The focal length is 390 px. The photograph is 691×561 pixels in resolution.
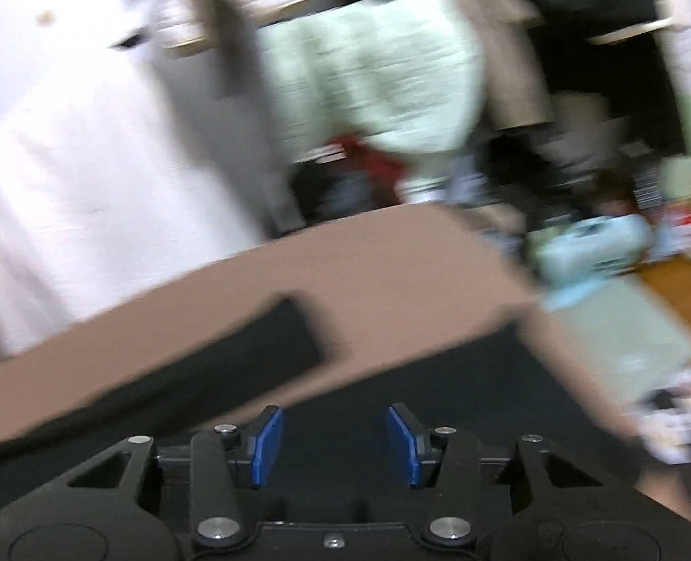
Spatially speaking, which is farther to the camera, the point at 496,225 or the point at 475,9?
the point at 496,225

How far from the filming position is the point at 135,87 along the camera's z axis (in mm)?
714

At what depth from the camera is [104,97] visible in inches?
27.47

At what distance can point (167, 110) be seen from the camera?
0.785 metres

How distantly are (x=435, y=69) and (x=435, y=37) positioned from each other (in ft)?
0.248

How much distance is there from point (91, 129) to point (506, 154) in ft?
3.560

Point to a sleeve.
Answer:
(212, 361)

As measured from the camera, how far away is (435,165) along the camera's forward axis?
0.919m

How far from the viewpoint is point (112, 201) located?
2.585 ft

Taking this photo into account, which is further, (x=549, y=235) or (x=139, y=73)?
(x=549, y=235)

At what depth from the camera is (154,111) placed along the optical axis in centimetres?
75.5

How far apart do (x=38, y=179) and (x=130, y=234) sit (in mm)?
298

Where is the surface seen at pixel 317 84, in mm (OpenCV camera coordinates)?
(-61, -452, 833)

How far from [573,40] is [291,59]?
2.253 ft

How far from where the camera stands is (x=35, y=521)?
1.66 inches

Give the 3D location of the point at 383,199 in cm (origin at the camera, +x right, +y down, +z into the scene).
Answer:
(9.2, -19.6, 94.4)

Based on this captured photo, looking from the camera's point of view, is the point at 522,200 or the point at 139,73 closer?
the point at 139,73

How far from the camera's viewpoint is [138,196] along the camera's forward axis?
79.8 centimetres
